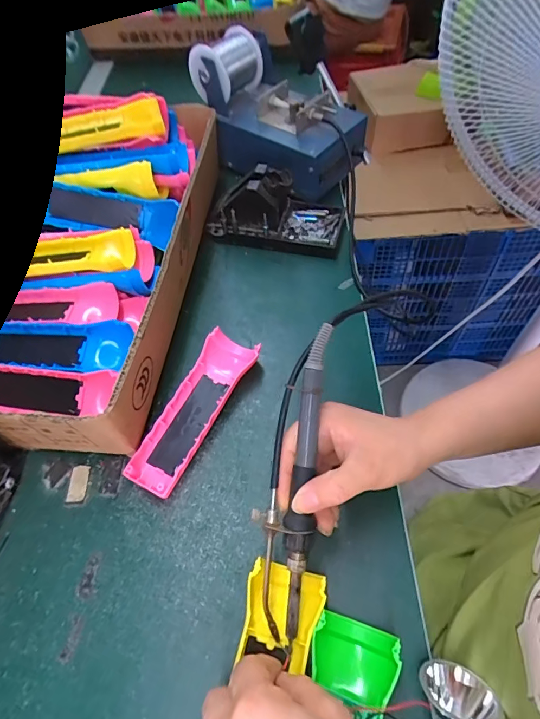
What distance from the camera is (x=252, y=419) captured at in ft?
1.190

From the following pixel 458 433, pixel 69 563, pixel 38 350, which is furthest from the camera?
pixel 38 350

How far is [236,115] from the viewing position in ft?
1.686

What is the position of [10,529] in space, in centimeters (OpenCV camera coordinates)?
(-20.5, 13.5, 32.0)

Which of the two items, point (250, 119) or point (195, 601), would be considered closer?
point (195, 601)

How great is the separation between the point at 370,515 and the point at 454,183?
32.37 inches

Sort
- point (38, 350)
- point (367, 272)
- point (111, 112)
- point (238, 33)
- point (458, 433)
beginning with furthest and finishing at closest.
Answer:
1. point (367, 272)
2. point (238, 33)
3. point (111, 112)
4. point (38, 350)
5. point (458, 433)

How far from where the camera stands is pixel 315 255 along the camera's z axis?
46.7 cm

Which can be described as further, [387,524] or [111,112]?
[111,112]

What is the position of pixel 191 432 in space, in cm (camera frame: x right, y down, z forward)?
(-6.8, 6.4, 35.2)

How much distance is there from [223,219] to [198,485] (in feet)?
0.983

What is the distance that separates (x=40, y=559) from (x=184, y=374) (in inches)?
7.35

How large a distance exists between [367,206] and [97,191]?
75.0 centimetres

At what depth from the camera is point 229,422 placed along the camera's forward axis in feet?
1.190

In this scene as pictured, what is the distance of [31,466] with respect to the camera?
0.350m

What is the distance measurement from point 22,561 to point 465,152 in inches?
24.96

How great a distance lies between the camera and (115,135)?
43.3cm

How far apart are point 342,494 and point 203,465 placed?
14.0 centimetres

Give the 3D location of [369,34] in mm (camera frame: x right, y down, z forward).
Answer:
(322, -1051, 1310)

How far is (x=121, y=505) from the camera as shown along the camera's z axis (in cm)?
32.7

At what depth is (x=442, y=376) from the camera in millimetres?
1220

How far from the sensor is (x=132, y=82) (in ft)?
2.412

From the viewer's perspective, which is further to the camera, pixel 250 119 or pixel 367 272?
pixel 367 272
